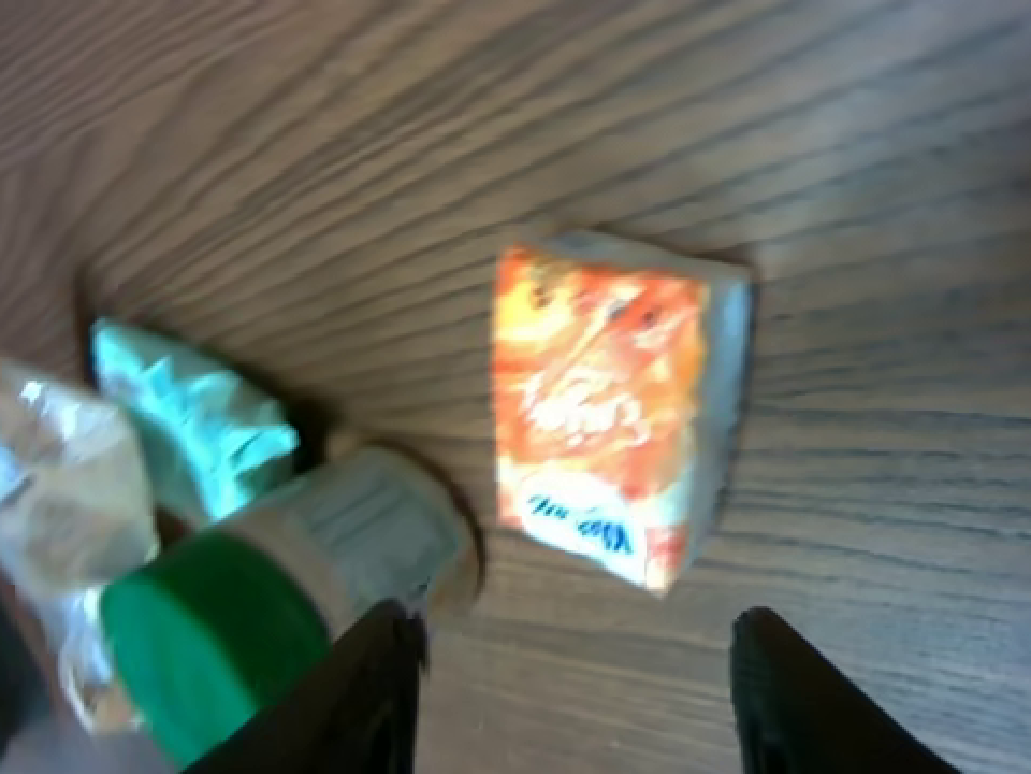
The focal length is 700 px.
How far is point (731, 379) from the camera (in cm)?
15.6
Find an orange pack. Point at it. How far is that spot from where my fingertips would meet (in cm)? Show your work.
Where the fingertips would meet: at (591, 640), depth ≈ 9.5 cm
Orange pack: at (621, 314), depth ≈ 14.2 cm
Forward = object depth − fingertip depth = 14.2 − 9.5 = 4.7 cm
Right of the fingertips ≈ 0.6 cm
Down from the fingertips ≈ -4.9 cm
Distance = √(forward² + right² + down²) = √(4.7² + 0.6² + (-4.9)²) = 6.8 cm
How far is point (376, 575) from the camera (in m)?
0.189
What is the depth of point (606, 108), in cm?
16.0
